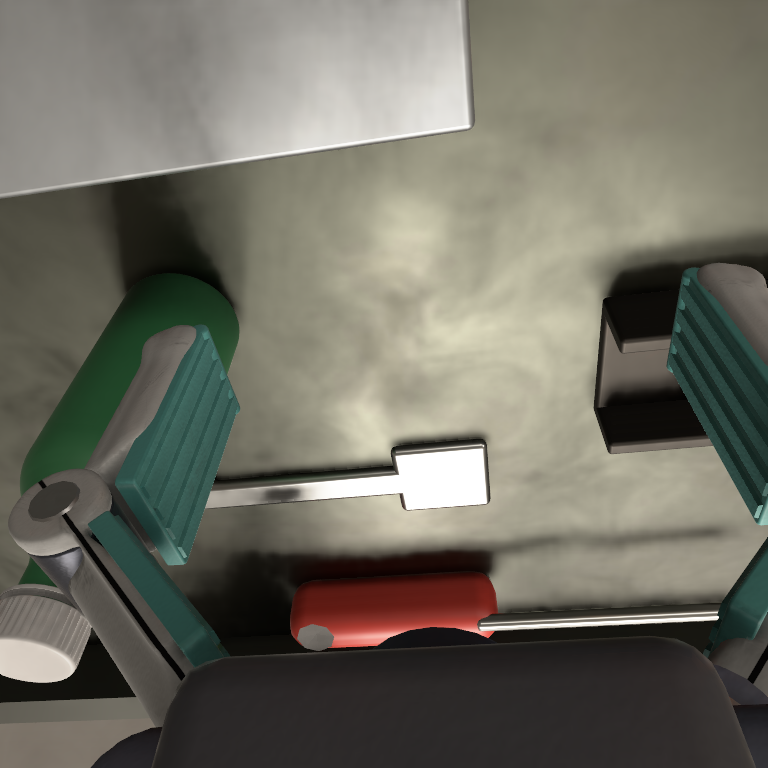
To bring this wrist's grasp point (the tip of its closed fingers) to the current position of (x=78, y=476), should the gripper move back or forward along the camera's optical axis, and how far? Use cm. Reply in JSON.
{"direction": "back", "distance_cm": 3.4}

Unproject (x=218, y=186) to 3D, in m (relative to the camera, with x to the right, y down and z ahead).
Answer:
(-0.069, -0.083, 0.262)

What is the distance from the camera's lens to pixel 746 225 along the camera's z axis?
0.877 ft

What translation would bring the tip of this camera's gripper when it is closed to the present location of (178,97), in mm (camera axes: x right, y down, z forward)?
(-59, -57, 8)

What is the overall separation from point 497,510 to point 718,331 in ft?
0.993

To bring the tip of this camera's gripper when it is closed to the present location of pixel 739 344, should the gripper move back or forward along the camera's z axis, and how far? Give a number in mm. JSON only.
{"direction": "back", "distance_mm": 33}

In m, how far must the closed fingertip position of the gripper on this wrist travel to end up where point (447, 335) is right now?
0.175

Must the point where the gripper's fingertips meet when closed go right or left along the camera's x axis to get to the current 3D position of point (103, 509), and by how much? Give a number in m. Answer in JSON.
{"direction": "left", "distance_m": 0.056}

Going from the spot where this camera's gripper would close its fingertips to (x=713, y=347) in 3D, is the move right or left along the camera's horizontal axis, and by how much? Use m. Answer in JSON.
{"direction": "right", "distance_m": 0.047}

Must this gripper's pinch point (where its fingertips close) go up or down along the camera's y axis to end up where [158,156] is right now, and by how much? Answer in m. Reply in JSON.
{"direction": "up", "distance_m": 0.046}

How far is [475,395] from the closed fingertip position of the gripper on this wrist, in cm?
20.3

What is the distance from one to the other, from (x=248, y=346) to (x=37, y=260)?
0.102m

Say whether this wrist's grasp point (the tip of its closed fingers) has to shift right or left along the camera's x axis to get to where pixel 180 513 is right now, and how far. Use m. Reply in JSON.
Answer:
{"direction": "left", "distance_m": 0.049}

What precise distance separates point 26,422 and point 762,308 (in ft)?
1.208

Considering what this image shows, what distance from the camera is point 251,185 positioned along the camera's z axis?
0.261 m

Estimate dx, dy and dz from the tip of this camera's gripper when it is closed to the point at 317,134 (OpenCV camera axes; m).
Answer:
(-0.028, -0.050, 0.013)

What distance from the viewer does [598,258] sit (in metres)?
0.279

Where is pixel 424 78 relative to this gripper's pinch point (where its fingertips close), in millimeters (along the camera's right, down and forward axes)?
(-3, -59, 4)

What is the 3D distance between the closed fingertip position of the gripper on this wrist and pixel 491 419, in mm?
217

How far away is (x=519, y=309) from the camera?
29.8 cm
